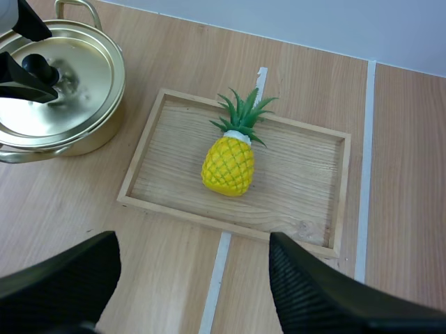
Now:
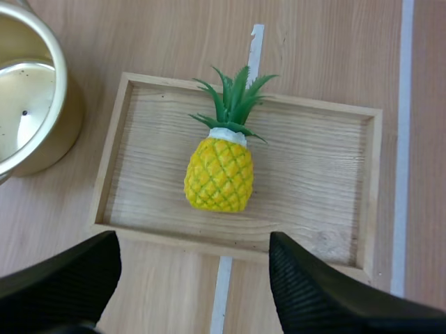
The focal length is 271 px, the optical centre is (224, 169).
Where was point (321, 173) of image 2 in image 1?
[304, 177]
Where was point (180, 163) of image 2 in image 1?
[196, 159]
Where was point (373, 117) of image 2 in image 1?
[344, 139]
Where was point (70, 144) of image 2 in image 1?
[111, 136]
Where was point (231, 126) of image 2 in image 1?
[241, 129]
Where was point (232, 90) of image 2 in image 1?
[244, 104]
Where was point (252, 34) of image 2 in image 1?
[258, 73]
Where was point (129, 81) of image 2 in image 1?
[164, 95]
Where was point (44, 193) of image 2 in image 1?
[83, 172]
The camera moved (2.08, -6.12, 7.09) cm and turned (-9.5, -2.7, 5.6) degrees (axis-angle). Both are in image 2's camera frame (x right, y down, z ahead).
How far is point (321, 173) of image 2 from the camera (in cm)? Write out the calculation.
Match in image 1: (304, 177)
Lens distortion: small
Corrected for the turn = (304, 177) rotated by (9.5, 2.7, -5.6) degrees = (317, 123)
Shift in y = 123 - 173 = -50 px
Pixels from centre = 123 - 169 = -46 px
Depth = (focal length · move down - pixels from centre · move ahead) / shift = (271 · (-6.12) - (-46) · 7.09) / (-50) = (-1658.52 - (-326.14)) / (-50) = -1332.38 / (-50) = 26.6 cm
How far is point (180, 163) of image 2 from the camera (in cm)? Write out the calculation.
Match in image 1: (196, 159)
Lens distortion: small
Corrected for the turn = (196, 159) rotated by (9.5, 2.7, -5.6) degrees = (205, 116)
Shift in y = 116 - 163 = -47 px
Pixels from centre = 116 - 169 = -53 px
Depth = (focal length · move down - pixels from centre · move ahead) / shift = (271 · (-6.12) - (-53) · 7.09) / (-47) = (-1658.52 - (-375.77)) / (-47) = -1282.75 / (-47) = 27.3 cm
